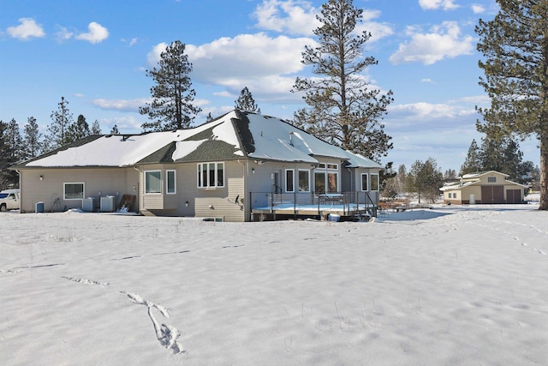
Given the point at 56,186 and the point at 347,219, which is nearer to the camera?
the point at 347,219

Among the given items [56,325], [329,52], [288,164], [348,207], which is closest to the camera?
[56,325]

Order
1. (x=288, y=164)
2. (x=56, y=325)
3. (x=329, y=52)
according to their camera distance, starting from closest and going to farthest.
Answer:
(x=56, y=325) → (x=288, y=164) → (x=329, y=52)

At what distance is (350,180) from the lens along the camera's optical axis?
96.8 feet

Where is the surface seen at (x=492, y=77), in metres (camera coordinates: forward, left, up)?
(28.36, -14.03, 6.75)

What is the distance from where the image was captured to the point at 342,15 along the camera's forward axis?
34062mm

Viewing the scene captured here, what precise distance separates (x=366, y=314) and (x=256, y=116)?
23461 mm

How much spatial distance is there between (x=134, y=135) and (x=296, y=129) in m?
11.3

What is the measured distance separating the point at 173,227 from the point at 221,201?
582 cm

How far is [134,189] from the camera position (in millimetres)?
26500

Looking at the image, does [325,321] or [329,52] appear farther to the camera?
[329,52]

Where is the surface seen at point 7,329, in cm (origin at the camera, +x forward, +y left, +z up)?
(465, 280, -154)

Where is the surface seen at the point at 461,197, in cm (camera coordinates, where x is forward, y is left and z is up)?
(5288, -2237, -174)

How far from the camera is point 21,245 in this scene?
35.6ft

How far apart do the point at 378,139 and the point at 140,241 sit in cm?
2563

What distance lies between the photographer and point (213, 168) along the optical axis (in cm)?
2203

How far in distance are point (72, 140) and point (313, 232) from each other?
44.9 meters

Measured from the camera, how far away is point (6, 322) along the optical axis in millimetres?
4859

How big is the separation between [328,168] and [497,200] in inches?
1357

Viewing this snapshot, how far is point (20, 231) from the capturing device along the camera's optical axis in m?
14.9

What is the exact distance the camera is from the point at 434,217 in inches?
979

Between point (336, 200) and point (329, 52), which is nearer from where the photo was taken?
point (336, 200)

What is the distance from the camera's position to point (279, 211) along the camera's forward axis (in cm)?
2083
